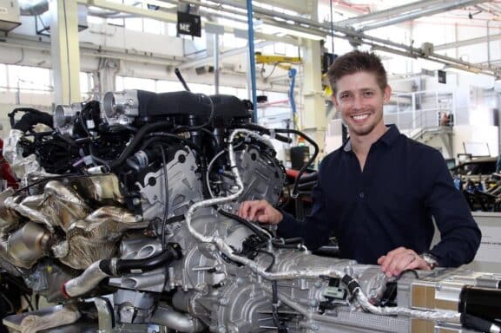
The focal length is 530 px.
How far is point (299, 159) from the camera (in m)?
4.109
